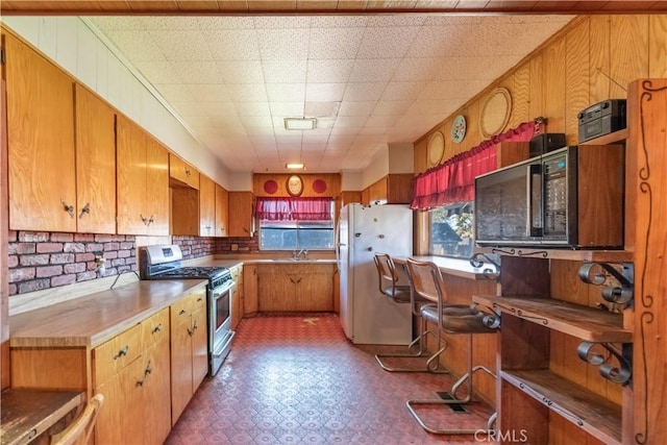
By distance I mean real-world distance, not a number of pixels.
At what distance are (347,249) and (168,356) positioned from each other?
2367mm

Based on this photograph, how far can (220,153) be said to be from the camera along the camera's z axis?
4551 mm

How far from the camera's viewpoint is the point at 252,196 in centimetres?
579

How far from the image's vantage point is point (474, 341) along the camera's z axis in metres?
2.70

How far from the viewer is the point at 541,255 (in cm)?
138

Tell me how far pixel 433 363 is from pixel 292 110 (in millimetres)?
2846

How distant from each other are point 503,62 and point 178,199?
11.4 ft

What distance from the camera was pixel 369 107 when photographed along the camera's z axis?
299 centimetres

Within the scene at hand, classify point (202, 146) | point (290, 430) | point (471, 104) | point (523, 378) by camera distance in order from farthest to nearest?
1. point (202, 146)
2. point (471, 104)
3. point (290, 430)
4. point (523, 378)

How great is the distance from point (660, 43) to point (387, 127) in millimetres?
2349

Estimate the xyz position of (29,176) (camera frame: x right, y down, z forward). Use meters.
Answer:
(-1.25, -0.19, 1.34)

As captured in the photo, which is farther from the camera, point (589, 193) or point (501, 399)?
point (501, 399)

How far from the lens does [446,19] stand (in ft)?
5.74

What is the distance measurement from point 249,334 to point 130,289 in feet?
7.05

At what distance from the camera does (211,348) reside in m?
2.91

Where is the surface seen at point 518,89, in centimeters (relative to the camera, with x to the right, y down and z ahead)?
(127, -91, 223)

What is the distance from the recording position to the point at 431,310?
2.50 meters

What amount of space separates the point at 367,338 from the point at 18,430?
330 centimetres

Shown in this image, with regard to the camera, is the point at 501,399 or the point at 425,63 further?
the point at 425,63

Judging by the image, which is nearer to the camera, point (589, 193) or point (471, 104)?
point (589, 193)

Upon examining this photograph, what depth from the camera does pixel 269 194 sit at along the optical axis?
5973 millimetres

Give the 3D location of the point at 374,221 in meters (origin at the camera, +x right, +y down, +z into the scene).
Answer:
(0.50, -0.01, 3.92)

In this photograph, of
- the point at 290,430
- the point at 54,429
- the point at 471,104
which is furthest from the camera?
the point at 471,104
